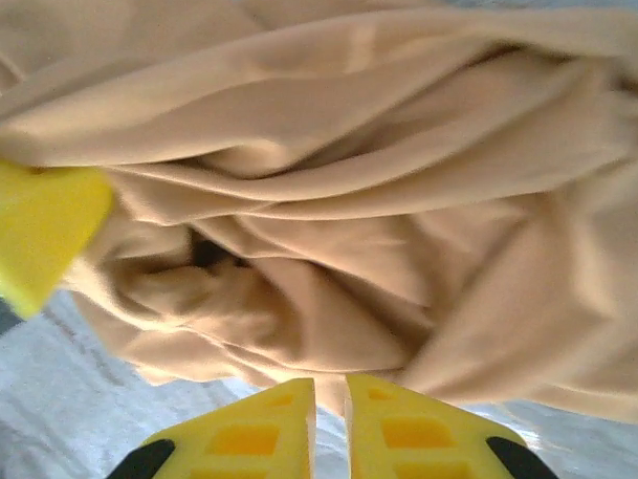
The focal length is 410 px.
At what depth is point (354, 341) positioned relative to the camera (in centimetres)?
16.0

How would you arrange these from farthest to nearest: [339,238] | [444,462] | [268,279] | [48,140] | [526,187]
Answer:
[268,279]
[339,238]
[526,187]
[48,140]
[444,462]

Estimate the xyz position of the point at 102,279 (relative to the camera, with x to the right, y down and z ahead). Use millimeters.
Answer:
(-66, 12, 125)

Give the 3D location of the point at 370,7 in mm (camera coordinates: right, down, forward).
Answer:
(24, -108, 189)

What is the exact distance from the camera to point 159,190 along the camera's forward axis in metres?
0.105

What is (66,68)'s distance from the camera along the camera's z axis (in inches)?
3.80

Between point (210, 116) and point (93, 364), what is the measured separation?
270 millimetres

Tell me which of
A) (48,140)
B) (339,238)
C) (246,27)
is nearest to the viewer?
(48,140)

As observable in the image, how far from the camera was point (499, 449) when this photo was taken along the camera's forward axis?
0.196 feet

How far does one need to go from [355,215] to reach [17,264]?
0.272 feet

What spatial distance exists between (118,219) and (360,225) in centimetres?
7.6

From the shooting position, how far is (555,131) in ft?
0.378

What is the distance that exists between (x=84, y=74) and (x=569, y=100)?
0.419 ft

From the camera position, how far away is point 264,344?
0.536ft

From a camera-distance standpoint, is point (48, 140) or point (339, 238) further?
point (339, 238)

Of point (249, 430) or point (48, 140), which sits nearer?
point (249, 430)

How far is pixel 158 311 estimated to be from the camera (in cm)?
14.7

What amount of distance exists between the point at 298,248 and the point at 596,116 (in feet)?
0.326

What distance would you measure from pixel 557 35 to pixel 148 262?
144 millimetres

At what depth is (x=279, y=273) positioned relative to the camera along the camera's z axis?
0.531ft

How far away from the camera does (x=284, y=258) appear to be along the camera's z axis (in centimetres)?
15.9

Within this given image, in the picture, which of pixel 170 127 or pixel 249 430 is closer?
pixel 249 430

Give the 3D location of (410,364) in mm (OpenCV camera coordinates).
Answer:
(35, 48, 157)
